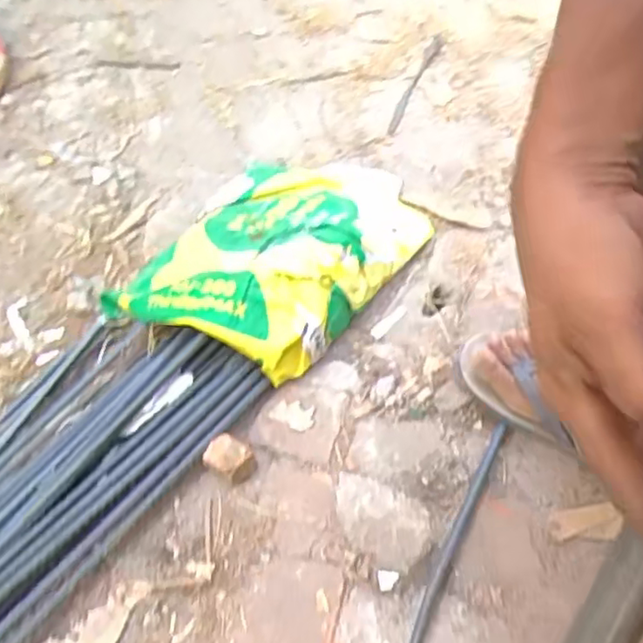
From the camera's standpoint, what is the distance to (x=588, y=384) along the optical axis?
0.852ft

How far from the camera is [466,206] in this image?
0.94 metres

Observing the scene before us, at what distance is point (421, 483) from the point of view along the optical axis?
0.68 meters

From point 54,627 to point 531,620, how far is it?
45.0cm

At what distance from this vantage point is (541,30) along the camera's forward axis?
127.5cm

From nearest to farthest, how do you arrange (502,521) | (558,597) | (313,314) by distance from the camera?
(558,597) < (502,521) < (313,314)

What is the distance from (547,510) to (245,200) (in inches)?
22.58

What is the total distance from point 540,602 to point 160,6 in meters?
1.30

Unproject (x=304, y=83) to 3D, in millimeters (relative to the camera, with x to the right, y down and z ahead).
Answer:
(-32, -449, 1191)

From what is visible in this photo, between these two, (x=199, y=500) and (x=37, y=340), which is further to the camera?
(x=37, y=340)

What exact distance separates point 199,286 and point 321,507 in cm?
28.1

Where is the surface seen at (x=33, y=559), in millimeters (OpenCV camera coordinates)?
(-276, 228, 606)

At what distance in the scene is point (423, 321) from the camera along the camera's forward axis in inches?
31.97

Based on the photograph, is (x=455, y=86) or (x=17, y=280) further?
(x=455, y=86)

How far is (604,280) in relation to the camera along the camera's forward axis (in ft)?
0.81

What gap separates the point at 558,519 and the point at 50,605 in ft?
1.68

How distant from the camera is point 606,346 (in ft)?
0.78

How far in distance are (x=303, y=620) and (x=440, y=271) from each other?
0.48 meters

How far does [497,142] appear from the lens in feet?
3.48

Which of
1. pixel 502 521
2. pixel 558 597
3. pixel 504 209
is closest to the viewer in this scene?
pixel 558 597

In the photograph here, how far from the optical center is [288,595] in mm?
613

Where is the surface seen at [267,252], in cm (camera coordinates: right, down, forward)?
(-6.6, -8.4, 76.5)

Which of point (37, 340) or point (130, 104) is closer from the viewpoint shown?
point (37, 340)
